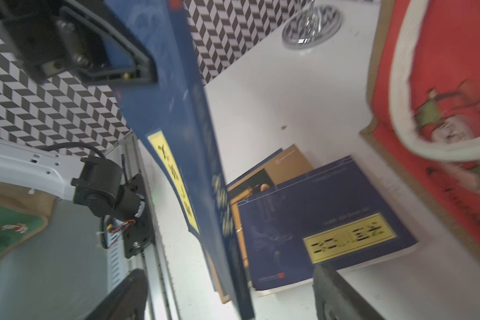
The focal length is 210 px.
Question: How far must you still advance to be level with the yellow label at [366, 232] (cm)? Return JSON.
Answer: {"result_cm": 11.7}

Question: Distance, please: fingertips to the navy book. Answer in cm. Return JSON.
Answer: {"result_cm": 22.1}

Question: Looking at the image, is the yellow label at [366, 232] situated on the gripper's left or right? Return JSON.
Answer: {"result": "right"}

